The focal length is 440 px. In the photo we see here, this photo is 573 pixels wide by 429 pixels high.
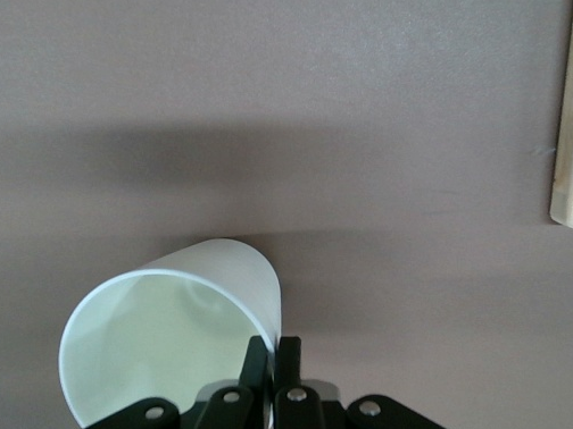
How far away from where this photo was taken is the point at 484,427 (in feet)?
0.803

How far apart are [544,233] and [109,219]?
0.216 metres

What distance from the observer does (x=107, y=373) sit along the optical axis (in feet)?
0.544

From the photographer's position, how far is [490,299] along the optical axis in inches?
8.85

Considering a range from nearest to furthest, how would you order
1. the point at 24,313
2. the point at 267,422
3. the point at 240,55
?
the point at 267,422
the point at 240,55
the point at 24,313

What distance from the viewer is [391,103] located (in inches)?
7.92

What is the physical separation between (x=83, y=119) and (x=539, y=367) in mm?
266

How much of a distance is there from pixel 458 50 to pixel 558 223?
0.099m

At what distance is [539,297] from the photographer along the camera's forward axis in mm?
224

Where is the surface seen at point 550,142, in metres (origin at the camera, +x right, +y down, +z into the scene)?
(0.126, -0.034, 0.203)

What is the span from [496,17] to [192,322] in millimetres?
202

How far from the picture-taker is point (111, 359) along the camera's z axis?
0.555 feet

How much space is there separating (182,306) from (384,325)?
0.104 metres

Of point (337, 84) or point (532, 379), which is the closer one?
point (337, 84)

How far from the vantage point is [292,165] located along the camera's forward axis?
0.689ft

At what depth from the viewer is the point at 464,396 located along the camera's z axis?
9.45 inches

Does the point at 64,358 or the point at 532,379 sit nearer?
the point at 64,358

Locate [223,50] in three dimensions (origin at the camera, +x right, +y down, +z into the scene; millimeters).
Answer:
(-28, -74, 197)

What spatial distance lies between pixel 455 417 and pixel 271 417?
0.147m

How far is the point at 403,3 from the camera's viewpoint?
19.0 cm

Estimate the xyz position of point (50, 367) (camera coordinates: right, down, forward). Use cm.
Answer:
(-12.6, 8.2, 24.2)

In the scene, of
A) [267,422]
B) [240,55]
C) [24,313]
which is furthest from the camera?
[24,313]
